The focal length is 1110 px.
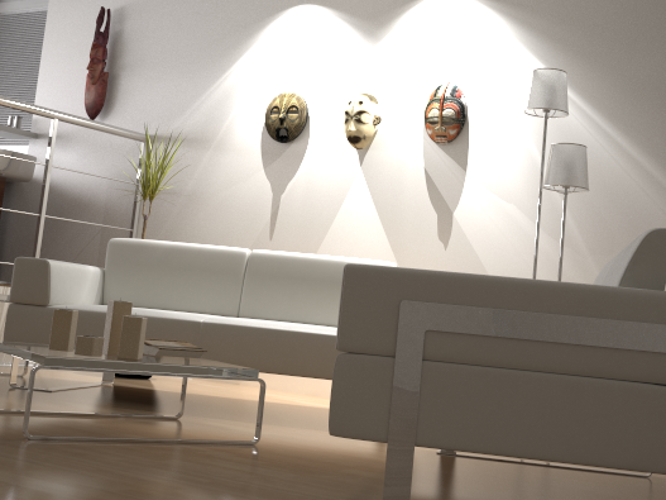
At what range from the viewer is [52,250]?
7.65 meters

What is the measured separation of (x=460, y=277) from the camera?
2.52 metres

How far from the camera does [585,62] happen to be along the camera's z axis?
5539 millimetres

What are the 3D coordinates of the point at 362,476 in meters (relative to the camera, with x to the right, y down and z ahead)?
(0.09, 0.66, 3.29)

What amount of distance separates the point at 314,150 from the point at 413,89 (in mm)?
733

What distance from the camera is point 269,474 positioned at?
3175 mm

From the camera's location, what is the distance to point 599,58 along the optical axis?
5497 millimetres

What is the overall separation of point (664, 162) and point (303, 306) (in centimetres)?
186

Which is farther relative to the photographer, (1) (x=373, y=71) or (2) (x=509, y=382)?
(1) (x=373, y=71)

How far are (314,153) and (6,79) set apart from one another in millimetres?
3108

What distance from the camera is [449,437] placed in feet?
8.16

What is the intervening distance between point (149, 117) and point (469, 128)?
93.9 inches

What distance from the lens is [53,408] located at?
437 centimetres

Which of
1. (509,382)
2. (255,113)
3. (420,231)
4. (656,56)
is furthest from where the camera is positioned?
(255,113)

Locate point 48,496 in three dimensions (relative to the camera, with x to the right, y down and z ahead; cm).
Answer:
(-63, 54, 253)

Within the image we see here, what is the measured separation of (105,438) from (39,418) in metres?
0.55

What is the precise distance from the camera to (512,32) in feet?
19.0

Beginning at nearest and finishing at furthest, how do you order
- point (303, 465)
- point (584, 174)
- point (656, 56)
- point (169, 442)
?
point (303, 465) → point (169, 442) → point (584, 174) → point (656, 56)

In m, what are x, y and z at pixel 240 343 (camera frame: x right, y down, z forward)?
(-0.39, 0.39, 4.75)

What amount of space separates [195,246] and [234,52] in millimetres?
1827

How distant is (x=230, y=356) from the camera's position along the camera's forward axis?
476cm

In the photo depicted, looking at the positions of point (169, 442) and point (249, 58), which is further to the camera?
point (249, 58)

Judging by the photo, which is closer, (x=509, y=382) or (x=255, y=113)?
(x=509, y=382)
